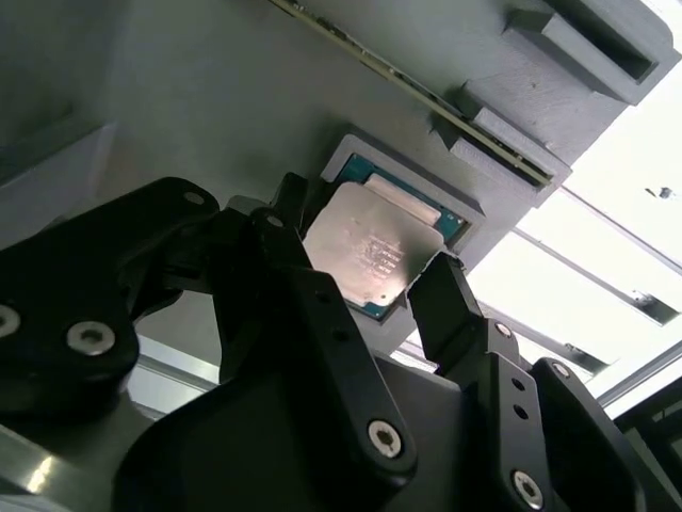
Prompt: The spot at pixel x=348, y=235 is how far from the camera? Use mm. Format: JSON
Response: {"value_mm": 147}

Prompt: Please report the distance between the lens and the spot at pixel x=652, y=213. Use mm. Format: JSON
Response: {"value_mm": 166}

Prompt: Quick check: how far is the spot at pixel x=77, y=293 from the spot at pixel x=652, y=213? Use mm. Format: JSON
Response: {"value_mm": 195}

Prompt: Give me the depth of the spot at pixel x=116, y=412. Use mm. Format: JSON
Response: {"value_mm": 60}

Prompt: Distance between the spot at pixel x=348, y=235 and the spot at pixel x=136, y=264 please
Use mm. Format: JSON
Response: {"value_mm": 80}

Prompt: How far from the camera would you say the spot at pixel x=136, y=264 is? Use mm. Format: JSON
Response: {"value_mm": 80}

